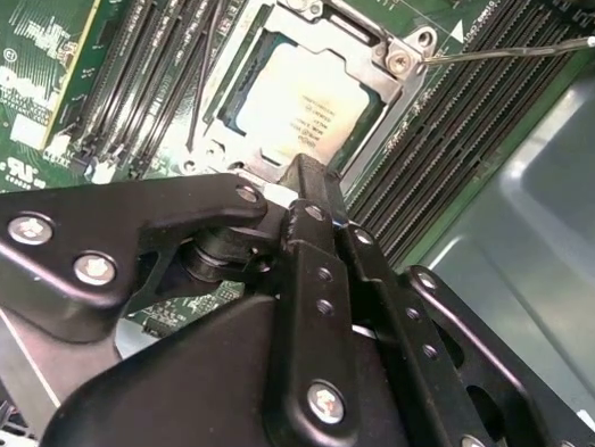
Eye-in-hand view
The depth of the cpu near x=300, y=108 is 18.1 cm.
Of pixel x=262, y=197 and pixel x=487, y=303, the one with the larger depth is pixel x=487, y=303.
The z-distance from the camera to pixel x=97, y=191 is 8.5 cm.
In this photo, of pixel x=501, y=146 and pixel x=304, y=382, the more distant one is pixel x=501, y=146.
Between pixel x=304, y=382 and the cpu near x=300, y=108, the distance is 13.5 cm.
Between pixel x=65, y=290 and pixel x=578, y=322, the distance is 14.6 cm.
Pixel x=65, y=290 has a depth from the camera of 6.3 cm.
